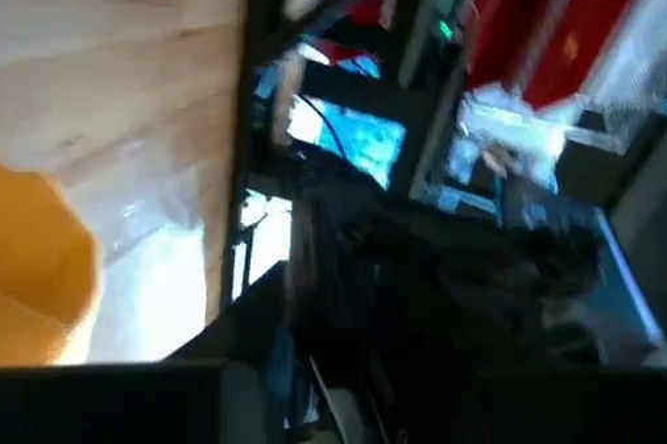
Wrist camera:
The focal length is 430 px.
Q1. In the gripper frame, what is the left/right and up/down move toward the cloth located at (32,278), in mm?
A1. left 152 millimetres, down 55 millimetres

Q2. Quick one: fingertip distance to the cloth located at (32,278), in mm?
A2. 188 millimetres

